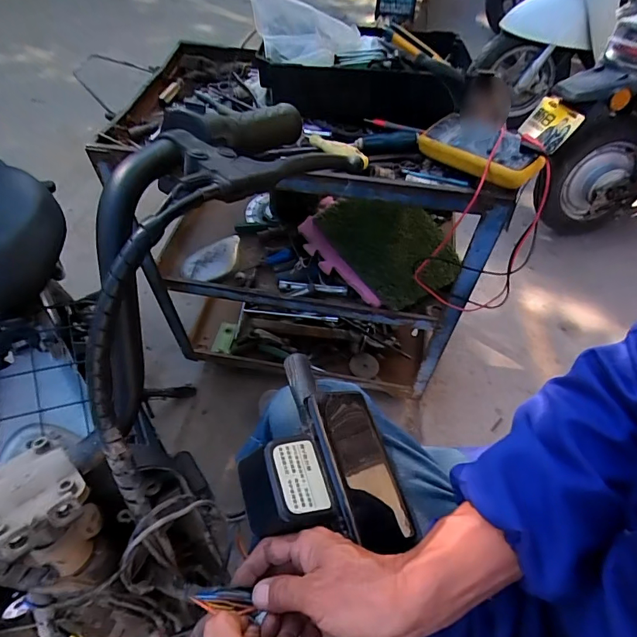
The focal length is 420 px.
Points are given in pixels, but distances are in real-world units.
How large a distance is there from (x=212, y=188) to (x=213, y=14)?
89.57 inches

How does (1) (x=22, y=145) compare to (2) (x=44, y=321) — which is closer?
(2) (x=44, y=321)

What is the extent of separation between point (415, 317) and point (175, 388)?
2.205ft

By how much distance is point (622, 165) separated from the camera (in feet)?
4.328

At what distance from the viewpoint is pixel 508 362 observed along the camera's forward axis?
120.5 centimetres

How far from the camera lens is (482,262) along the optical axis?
67.7 cm

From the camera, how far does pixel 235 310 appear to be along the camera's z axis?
1171 millimetres

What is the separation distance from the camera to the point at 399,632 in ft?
0.967

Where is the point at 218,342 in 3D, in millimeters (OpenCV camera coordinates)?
(-271, 64, 1144)

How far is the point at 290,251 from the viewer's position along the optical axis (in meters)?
0.954

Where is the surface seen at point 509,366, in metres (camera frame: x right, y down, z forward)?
(0.541, 0.137, 1.200)

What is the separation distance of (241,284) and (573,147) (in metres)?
1.138

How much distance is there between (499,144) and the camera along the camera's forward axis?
591 millimetres

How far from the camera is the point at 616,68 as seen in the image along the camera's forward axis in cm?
117.4

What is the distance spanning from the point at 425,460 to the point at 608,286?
4.143 feet

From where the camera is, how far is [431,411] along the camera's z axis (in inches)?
44.33

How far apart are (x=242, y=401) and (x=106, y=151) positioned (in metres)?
0.694

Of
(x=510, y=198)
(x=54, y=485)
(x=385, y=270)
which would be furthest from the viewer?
(x=385, y=270)

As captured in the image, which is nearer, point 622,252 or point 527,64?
point 622,252

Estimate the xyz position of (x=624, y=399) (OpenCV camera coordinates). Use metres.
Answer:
(0.227, 0.060, 0.315)

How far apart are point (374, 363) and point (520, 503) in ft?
2.616

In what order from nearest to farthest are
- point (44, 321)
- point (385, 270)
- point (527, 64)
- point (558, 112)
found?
point (44, 321)
point (385, 270)
point (558, 112)
point (527, 64)

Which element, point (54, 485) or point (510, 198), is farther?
point (510, 198)
